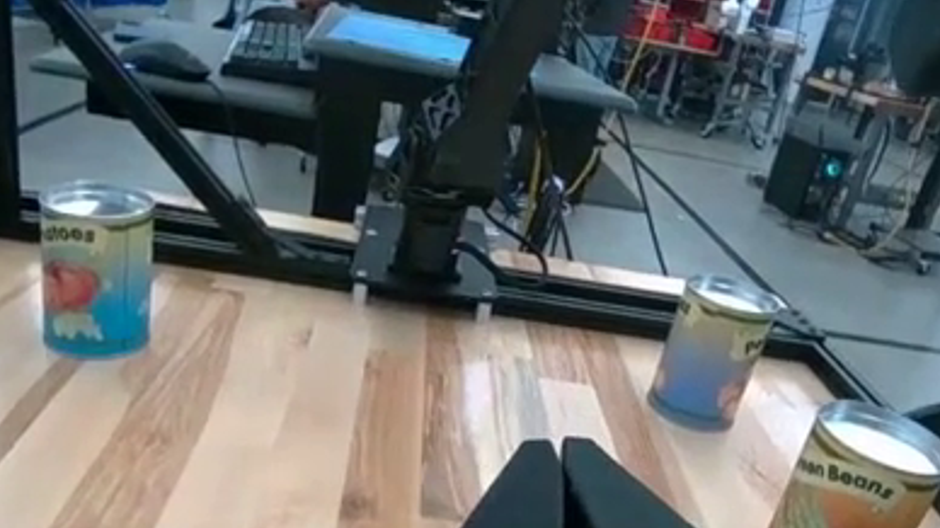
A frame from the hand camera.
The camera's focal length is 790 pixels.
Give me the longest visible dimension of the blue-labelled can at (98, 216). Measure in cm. 11.4 cm
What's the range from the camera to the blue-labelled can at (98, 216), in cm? 48.3 cm
